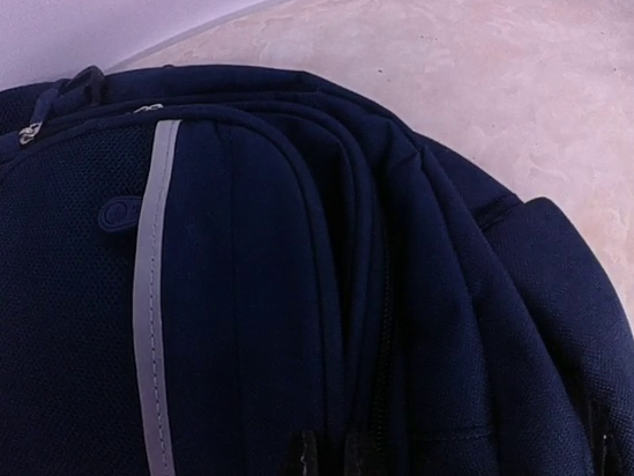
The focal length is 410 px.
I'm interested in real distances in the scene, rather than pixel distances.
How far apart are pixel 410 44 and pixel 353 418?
193 millimetres

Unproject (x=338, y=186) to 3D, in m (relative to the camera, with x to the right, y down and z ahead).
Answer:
(0.006, -0.015, 0.118)

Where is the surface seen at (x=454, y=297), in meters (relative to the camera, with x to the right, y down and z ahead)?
(0.034, 0.015, 0.098)

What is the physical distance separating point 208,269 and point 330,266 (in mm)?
37

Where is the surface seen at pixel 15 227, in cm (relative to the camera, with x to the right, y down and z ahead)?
(-12.5, -0.5, 13.7)

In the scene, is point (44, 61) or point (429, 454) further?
point (44, 61)

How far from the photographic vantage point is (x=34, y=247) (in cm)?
13.2

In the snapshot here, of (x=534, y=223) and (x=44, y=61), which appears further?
(x=44, y=61)

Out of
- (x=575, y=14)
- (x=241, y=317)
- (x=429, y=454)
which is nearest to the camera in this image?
(x=429, y=454)

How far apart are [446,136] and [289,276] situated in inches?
4.54

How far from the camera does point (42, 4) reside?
207 mm

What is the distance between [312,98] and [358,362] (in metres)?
0.091

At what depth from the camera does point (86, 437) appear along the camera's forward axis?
4.33 inches

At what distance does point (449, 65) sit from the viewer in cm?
19.5

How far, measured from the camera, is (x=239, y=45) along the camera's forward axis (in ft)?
0.756

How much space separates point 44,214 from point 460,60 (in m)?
0.211

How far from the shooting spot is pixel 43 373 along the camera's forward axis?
0.388ft

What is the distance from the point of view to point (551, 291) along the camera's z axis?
0.097 metres

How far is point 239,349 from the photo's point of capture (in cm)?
10.8

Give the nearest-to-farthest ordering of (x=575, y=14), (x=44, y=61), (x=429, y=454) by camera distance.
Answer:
(x=429, y=454)
(x=575, y=14)
(x=44, y=61)

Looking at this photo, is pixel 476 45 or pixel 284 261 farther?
pixel 476 45

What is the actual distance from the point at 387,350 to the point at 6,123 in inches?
9.01

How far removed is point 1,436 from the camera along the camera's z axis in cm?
11.4
